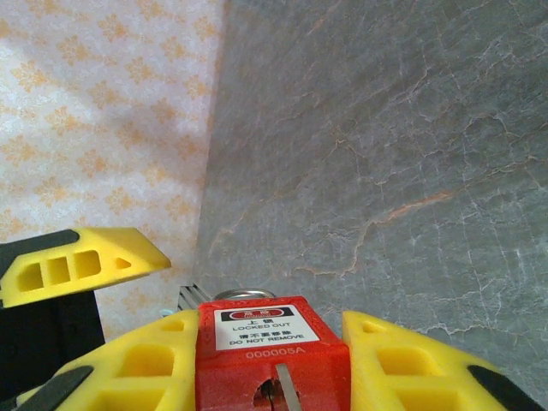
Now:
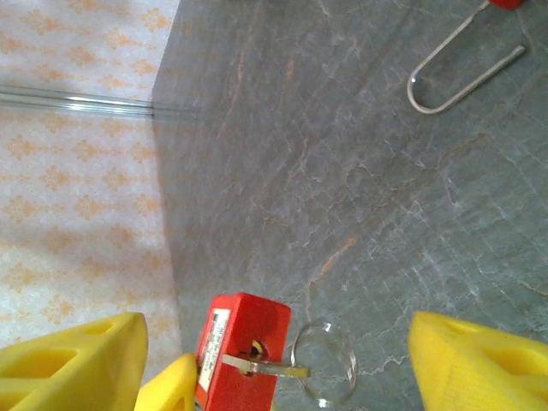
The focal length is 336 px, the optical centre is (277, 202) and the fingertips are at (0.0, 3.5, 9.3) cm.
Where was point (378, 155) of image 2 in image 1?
[529, 112]
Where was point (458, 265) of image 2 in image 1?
out of view
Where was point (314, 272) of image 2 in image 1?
[380, 214]
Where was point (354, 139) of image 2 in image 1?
[501, 84]
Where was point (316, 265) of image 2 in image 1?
[386, 207]
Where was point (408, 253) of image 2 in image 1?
[518, 232]
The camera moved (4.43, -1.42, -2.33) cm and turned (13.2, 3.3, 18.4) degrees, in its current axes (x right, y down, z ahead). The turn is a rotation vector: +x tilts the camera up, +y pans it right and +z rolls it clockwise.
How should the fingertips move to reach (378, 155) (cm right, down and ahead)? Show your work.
Same point in image 1: (529, 112)
Lens distortion: small
Without the rotation = (529, 112) rotated by (-13.2, -3.3, -18.4) degrees = (462, 128)
Shift in x = 462 − 378 = 84 px
Pixels from centre = 462 − 277 = 185 px
Depth = (focal length × move right − pixels from centre × move ahead) ÷ shift = (336 × 4.43 − 185 × (-2.33)) ÷ 84 = (1488.48 − (-431.05)) ÷ 84 = 1919.53 ÷ 84 = 22.9 cm
Right of the camera = (x − centre x) × depth ÷ focal length = (378 − 277) × 22.9 ÷ 336 = 6.9 cm
Down from the camera = (y − centre y) × depth ÷ focal length = (155 − 202) × 22.9 ÷ 336 = -3.2 cm
Offset = (right, down, depth) − fingertips = (6.9, -3.2, 22.9) − (0.0, 3.5, 9.3) = (6.9, -6.7, 13.6) cm
Between the fingers? no
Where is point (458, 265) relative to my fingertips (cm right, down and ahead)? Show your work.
Same point in image 1: out of view, so can't triangulate
Depth by eye ≈ 18.0 cm
Right of the camera = (x − centre x) × depth ÷ focal length = (458 − 277) × 18.0 ÷ 336 = 9.7 cm
Down from the camera = (y − centre y) × depth ÷ focal length = (265 − 202) × 18.0 ÷ 336 = 3.4 cm
Offset = (right, down, depth) − fingertips = (9.7, 3.4, 18.0) − (0.0, 3.5, 9.3) = (9.7, -0.1, 8.7) cm
Between the fingers? no
